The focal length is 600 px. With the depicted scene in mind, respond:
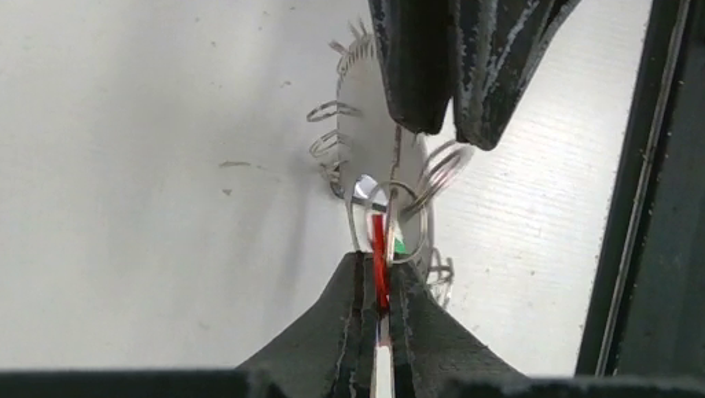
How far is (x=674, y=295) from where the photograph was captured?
375 mm

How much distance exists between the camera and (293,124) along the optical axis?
13.98 inches

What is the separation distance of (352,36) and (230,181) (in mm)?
112

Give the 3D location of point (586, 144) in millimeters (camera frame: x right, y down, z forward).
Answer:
(149, -34, 370)

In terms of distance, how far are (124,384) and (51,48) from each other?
1.181 feet

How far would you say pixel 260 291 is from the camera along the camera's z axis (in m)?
0.353

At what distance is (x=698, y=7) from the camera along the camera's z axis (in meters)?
0.377

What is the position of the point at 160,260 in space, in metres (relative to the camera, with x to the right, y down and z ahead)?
(-0.109, 0.035, 0.348)

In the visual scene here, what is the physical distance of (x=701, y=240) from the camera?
1.236ft

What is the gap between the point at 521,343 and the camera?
1.199ft

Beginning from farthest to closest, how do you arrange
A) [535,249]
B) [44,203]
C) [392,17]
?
[535,249]
[44,203]
[392,17]

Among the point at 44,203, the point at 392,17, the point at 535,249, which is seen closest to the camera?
the point at 392,17

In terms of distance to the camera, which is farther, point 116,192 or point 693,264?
point 693,264

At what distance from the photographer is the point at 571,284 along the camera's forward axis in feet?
1.208

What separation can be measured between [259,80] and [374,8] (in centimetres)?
25.0

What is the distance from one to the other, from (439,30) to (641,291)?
1.064 ft

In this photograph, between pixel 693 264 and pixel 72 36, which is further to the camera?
pixel 693 264

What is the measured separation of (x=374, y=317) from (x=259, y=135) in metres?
0.263

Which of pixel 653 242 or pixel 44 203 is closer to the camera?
pixel 44 203

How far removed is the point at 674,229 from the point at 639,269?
35 mm

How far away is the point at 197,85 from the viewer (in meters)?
0.351

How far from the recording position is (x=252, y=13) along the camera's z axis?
354 mm

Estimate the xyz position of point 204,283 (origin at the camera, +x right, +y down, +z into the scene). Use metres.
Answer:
(-0.085, 0.049, 0.350)
